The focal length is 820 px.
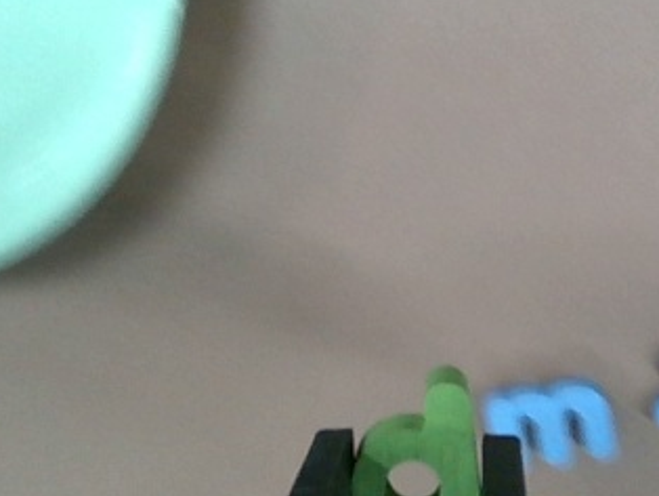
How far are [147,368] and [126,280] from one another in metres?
0.029

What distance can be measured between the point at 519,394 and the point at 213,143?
4.73 inches

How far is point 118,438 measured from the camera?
0.285 meters

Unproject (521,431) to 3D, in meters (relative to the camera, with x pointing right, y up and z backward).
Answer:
(0.059, -0.056, -0.247)

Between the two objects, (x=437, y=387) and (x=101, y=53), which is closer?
(x=437, y=387)

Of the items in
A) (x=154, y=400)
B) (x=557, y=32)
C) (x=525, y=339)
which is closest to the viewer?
(x=557, y=32)

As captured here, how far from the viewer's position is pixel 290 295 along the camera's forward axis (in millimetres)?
260

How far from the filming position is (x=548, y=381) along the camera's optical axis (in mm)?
247

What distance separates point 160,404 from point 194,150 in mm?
84

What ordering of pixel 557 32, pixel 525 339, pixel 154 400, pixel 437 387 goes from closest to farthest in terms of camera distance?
pixel 437 387 < pixel 557 32 < pixel 525 339 < pixel 154 400

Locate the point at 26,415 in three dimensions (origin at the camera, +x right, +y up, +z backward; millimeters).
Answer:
(-98, -54, -291)

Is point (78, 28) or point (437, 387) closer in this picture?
point (437, 387)

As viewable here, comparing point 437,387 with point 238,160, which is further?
point 238,160

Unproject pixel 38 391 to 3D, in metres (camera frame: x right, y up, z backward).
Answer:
(-0.093, -0.047, -0.288)

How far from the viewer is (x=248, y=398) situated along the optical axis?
10.66 inches

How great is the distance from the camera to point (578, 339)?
24.2cm

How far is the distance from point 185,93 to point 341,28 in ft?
0.170

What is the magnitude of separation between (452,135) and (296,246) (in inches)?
2.33

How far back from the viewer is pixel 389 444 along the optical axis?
0.494ft

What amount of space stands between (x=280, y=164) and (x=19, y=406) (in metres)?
0.122

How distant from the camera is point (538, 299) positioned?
0.242 metres

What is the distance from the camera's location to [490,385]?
0.252 metres

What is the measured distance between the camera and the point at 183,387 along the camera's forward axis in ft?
0.903
